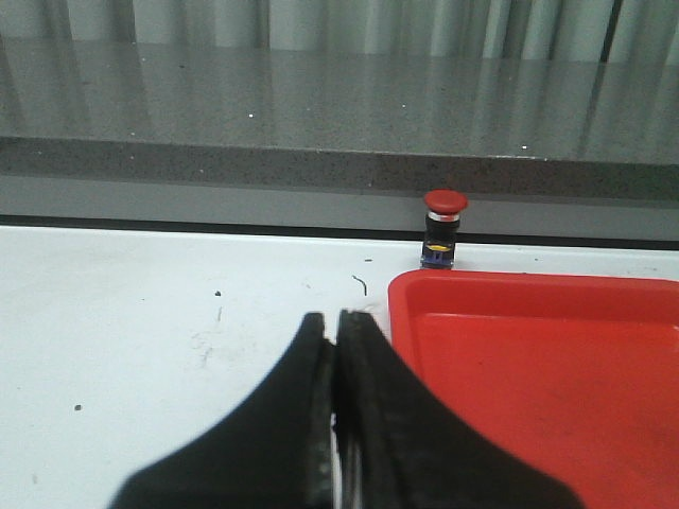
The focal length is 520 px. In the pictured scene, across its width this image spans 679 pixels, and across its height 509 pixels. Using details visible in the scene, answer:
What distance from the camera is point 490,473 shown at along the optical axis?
0.210 ft

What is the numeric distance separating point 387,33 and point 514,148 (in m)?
0.647

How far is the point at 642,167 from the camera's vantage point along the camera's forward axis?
50.2cm

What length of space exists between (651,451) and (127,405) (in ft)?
1.061

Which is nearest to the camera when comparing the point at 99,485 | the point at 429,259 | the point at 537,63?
the point at 99,485

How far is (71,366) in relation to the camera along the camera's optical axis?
1.200ft

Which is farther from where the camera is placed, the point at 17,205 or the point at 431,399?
the point at 17,205

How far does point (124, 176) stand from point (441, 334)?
348 mm

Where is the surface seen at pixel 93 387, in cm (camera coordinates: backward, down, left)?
(-34.8, 10.4, 16.3)

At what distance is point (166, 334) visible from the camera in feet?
1.307

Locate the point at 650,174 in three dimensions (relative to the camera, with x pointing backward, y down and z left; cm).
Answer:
(-50.6, -5.4, -29.9)

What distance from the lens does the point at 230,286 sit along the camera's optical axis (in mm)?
459

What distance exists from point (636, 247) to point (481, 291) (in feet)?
0.783

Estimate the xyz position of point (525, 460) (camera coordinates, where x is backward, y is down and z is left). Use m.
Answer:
(-0.305, 0.134, -0.108)

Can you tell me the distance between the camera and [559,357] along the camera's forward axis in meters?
0.387

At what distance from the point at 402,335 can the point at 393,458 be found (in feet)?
0.971

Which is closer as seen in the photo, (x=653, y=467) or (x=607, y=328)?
(x=653, y=467)

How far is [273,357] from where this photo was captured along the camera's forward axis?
377 millimetres

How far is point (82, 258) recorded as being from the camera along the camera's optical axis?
0.494 meters

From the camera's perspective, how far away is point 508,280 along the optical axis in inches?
16.66

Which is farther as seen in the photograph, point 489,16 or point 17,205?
point 489,16

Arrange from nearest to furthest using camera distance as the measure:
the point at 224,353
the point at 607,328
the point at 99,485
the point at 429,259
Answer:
the point at 99,485, the point at 224,353, the point at 607,328, the point at 429,259
